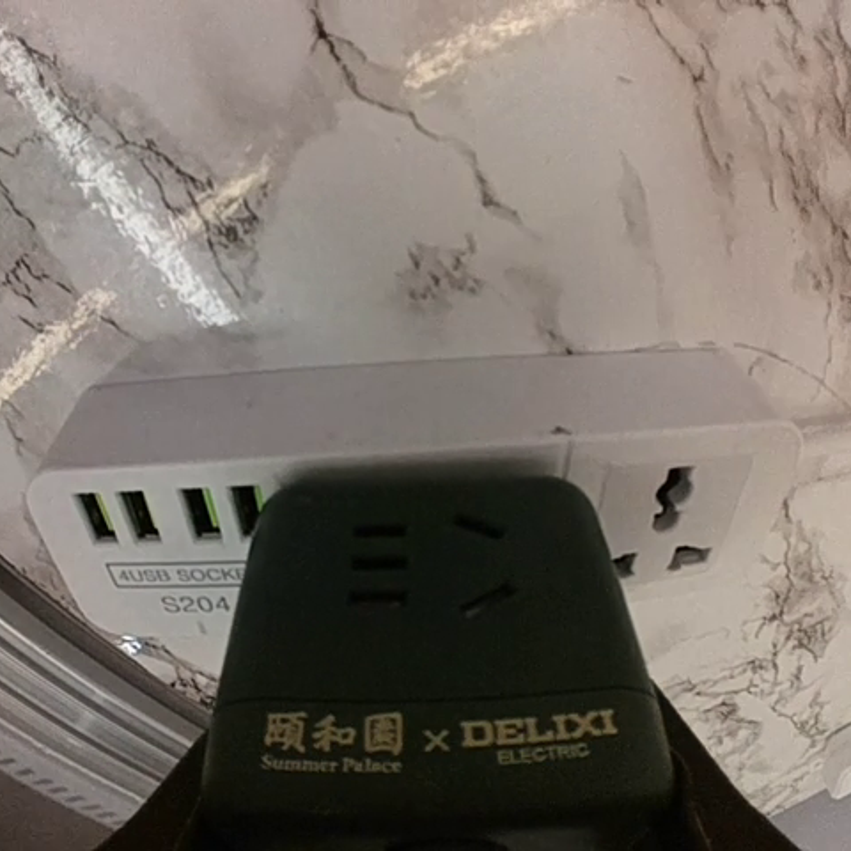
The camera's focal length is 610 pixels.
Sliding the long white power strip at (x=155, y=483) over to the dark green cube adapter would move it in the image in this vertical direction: down.
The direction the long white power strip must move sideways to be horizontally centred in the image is right.
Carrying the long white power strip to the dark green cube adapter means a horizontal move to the right in the frame.
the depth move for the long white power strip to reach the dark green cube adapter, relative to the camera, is closer
